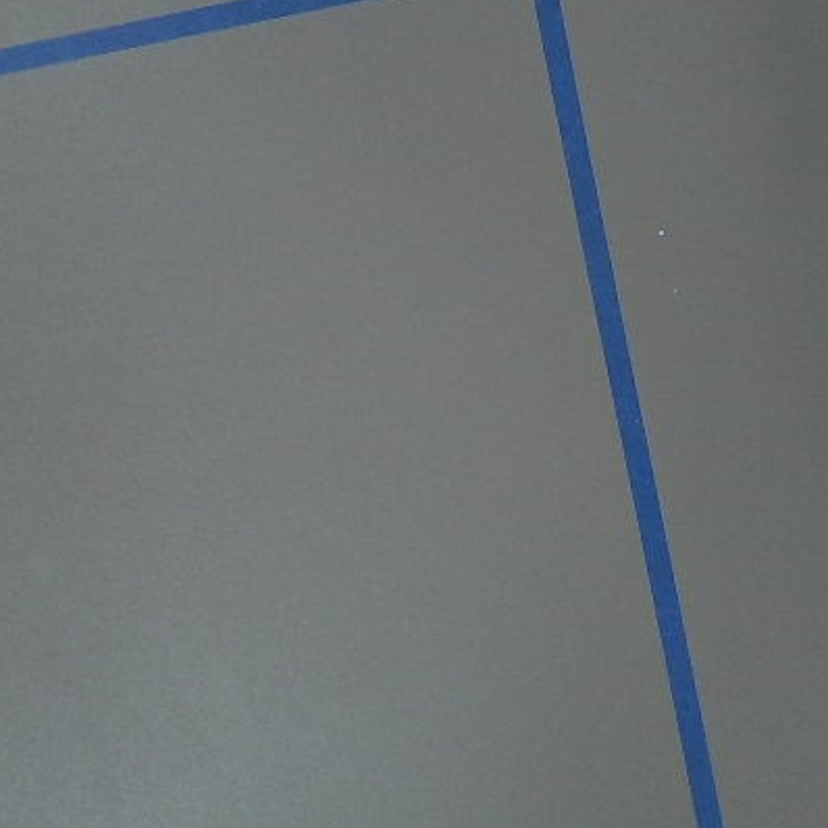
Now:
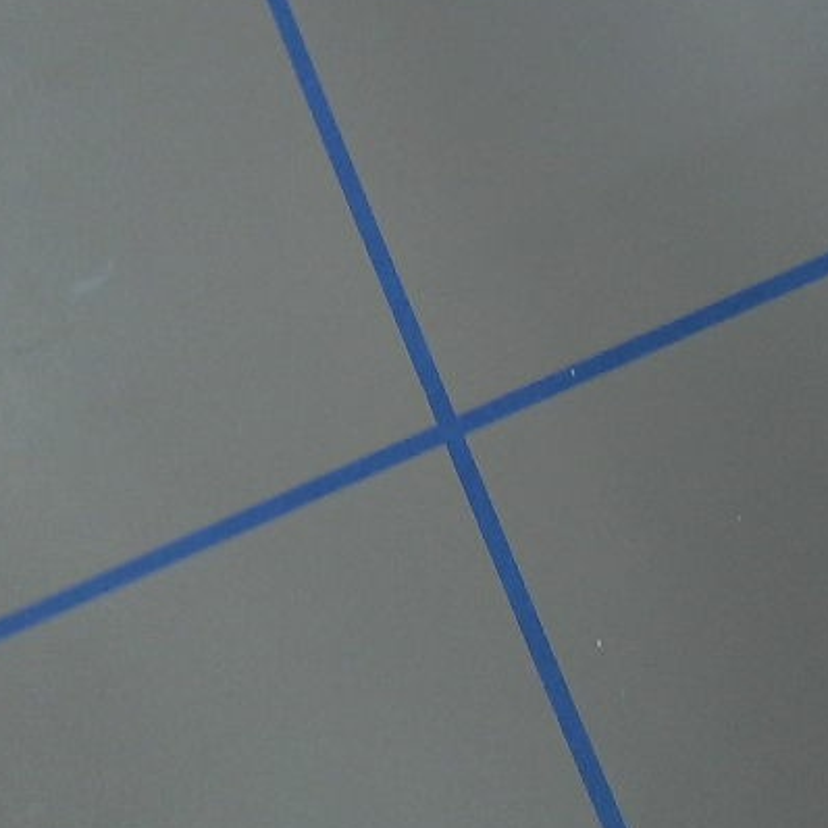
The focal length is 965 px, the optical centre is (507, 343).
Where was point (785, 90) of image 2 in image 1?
out of view
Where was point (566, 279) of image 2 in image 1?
out of view
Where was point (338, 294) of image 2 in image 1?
out of view
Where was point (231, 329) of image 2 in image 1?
out of view
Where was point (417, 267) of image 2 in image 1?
out of view
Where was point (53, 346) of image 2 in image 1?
out of view
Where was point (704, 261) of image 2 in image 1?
out of view
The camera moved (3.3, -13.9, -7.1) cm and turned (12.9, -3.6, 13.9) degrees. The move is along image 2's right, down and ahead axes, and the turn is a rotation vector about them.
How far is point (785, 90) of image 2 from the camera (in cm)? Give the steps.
Match in image 1: out of view, so can't triangulate
Estimated depth: about 50.0 cm
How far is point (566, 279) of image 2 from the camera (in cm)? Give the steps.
Match in image 1: out of view, so can't triangulate
Estimated depth: about 49.2 cm
